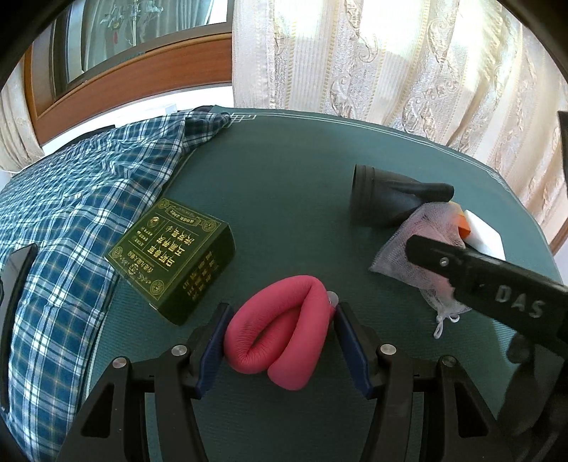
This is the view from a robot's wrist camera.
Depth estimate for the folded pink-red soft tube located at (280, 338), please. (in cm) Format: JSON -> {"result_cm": 9.9}
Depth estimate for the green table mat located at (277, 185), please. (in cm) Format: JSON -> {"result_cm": 21.2}
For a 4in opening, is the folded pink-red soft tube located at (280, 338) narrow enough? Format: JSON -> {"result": true}
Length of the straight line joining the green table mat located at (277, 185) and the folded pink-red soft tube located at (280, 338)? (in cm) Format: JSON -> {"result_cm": 15.6}
